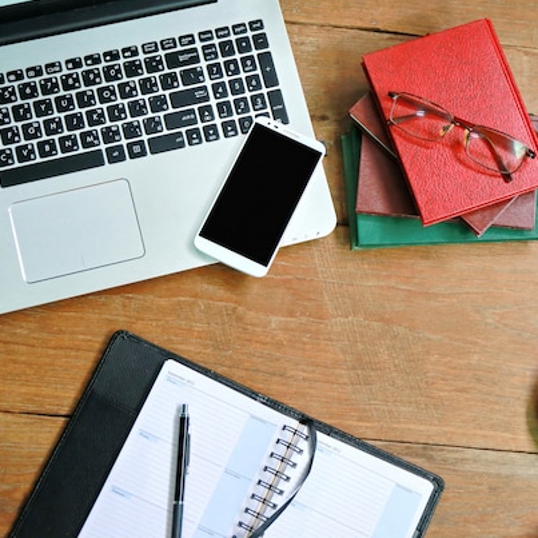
How wide do my fingers need to spread to hold the smartphone? I need it in centimeters. Round it. Say it as you would aloud. -> Seven centimetres.
distance from camera to the smartphone? I need it in centimeters. Round it. Say it as you would aloud. -> One hundred nineteen centimetres.
What's the biggest dimension of the eyeglasses? I need it in centimeters. Round it. Say it as you would aloud. -> Thirteen centimetres.
wondering how long the smartphone is
I need it in centimeters. Round it. Say it as you would aloud. -> Fourteen centimetres.
Please report the distance between the lens and the eyeglasses. I need it in centimeters. Round it. Say it as you would aloud. -> One hundred eighteen centimetres.
The green book at x=409, y=224 — depth? I need it in centimeters. Round it. Say it as you would aloud. -> One hundred twenty-one centimetres.
